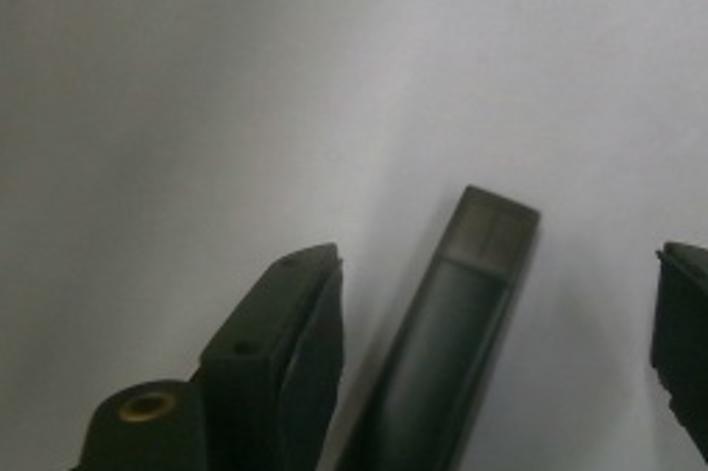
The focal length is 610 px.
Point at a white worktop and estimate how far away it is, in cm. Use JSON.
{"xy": [689, 85], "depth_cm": 13.4}
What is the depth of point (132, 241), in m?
0.122
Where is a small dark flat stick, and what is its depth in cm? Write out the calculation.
Location: (436, 366)
Edges: (398, 336), (486, 377)
Span in pixels = √((486 − 398)² + (377 − 336)²) = 97 px
Real span ≈ 1.8 cm
Distance from the camera = focal length × real span / span in pixels = 610 × 1.8 / 97 = 11.3 cm
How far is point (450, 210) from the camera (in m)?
0.125
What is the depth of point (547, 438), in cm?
11.3
